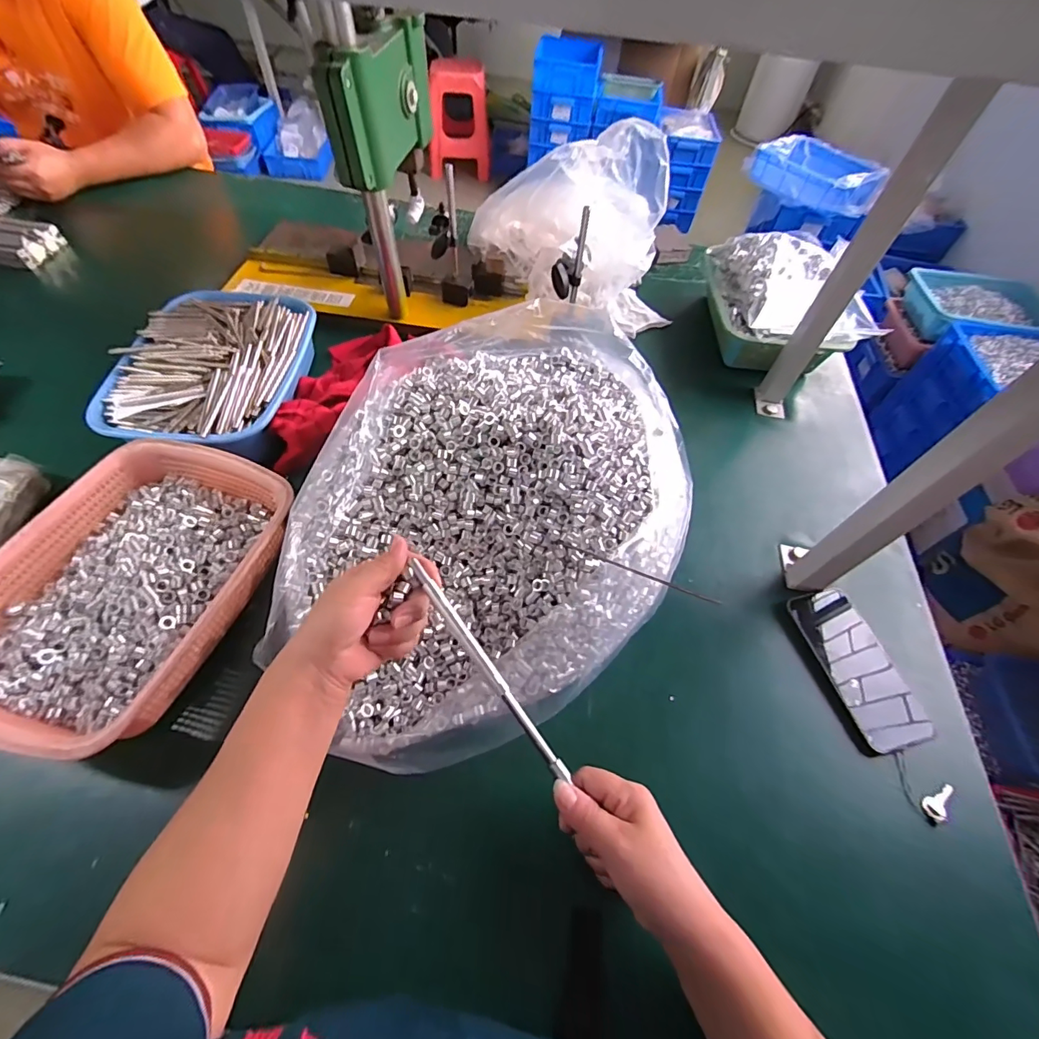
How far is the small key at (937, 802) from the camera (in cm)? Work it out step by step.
Edges: (944, 785), (943, 823)
True span ≈ 3.5 cm
Apparent span = sqrt((944 - 943)^2 + (823 - 785)^2) = 38 px
Focal length ≈ 460 px
Distance from the camera = focal length * true span / apparent span = 460 * 3.5 / 38 = 42.4 cm
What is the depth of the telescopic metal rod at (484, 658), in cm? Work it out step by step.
Edges: (408, 561), (572, 783)
True span ≈ 21.8 cm
Apparent span = sqrt((572 - 408)^2 + (783 - 561)^2) = 276 px
Distance from the camera = focal length * true span / apparent span = 460 * 21.8 / 276 = 36.3 cm
